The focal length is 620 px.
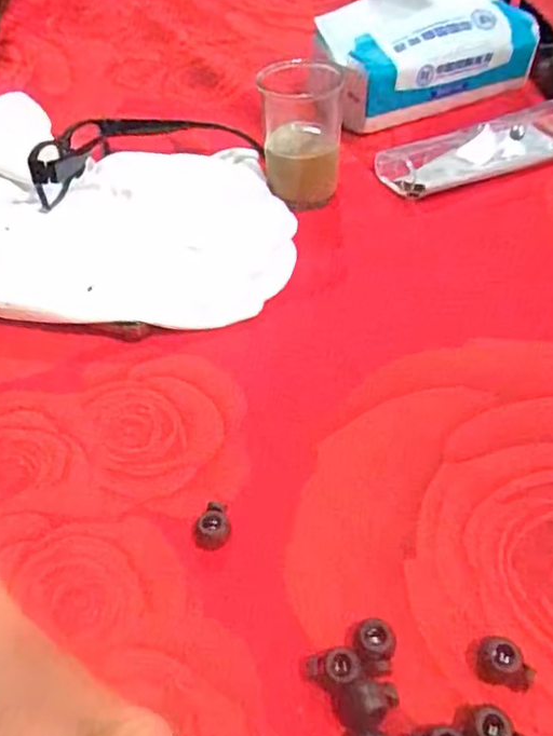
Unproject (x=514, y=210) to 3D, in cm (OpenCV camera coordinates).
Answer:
(15.1, -10.0, 39.8)

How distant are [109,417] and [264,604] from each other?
12.6 centimetres

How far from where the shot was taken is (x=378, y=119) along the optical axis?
0.474 m

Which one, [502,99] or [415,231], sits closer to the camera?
[415,231]

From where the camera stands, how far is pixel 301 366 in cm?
32.6

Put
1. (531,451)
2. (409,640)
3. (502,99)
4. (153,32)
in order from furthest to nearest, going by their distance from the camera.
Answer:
1. (153,32)
2. (502,99)
3. (531,451)
4. (409,640)

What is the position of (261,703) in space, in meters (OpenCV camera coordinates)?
(-0.005, 0.121, 0.220)

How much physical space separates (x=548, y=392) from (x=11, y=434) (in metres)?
0.266

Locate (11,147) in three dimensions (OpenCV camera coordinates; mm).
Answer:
(-176, -146, 413)

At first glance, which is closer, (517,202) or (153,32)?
(517,202)

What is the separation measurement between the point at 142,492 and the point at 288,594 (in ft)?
0.273

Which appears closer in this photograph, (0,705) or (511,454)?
(0,705)

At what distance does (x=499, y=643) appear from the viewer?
8.66 inches

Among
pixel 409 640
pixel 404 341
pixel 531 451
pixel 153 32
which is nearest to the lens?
pixel 409 640

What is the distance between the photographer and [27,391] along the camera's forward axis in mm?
325

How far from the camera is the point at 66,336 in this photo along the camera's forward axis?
1.163ft

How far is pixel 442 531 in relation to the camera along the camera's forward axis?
10.21 inches

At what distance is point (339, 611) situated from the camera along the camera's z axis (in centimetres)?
24.0

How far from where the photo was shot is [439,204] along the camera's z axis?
0.412 metres

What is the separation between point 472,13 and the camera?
0.461m

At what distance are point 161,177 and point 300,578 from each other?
306 mm

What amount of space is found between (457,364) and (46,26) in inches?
24.79
